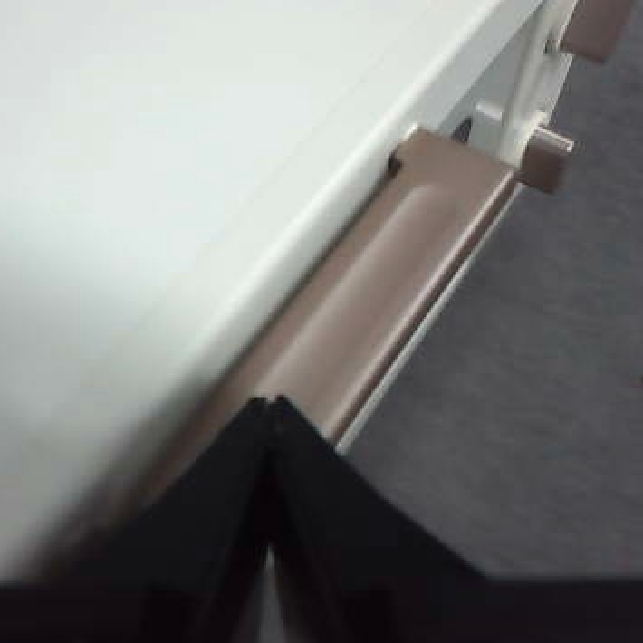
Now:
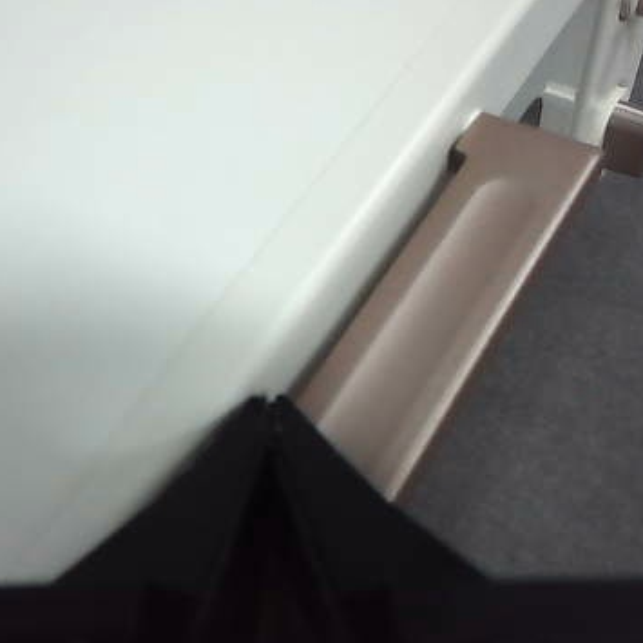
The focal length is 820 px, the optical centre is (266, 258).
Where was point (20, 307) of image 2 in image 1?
[7, 264]
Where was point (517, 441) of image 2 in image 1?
[426, 424]
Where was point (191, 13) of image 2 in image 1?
[171, 14]
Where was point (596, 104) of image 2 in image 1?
[519, 125]
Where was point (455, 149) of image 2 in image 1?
[394, 157]
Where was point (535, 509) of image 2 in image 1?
[437, 486]
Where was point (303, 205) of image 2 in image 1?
[262, 195]
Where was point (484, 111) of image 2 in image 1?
[421, 126]
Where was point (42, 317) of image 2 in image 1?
[27, 275]
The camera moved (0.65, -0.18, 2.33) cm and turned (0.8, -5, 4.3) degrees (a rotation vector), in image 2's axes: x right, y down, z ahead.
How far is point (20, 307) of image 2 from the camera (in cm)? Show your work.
In image 1: (7, 264)
Lens distortion: small
Corrected for the turn = (7, 264) rotated by (-0.8, 5, -4.3) degrees = (85, 291)
Disparity in x = 85 - 20 = 65 px
Pixels from centre = 85 - 266 = -181 px
Depth = (focal length * move right - pixels from centre * move ahead) / disparity = (820 * 0.65 - (-181) * 2.33) / 65 = (533 - (-421.73)) / 65 = 954.73 / 65 = 14.7 cm
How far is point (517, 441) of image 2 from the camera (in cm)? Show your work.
In image 1: (426, 424)
Lens distortion: small
Corrected for the turn = (426, 424) rotated by (-0.8, 5, -4.3) degrees = (515, 424)
Disparity in y = 424 - 441 = -17 px
Pixels from centre = 424 - 258 = 166 px
Depth = (focal length * move down - pixels from centre * move ahead) / disparity = (820 * (-0.18) - 166 * 2.33) / (-17) = (-147.6 - 386.78) / (-17) = -534.38 / (-17) = 31.4 cm
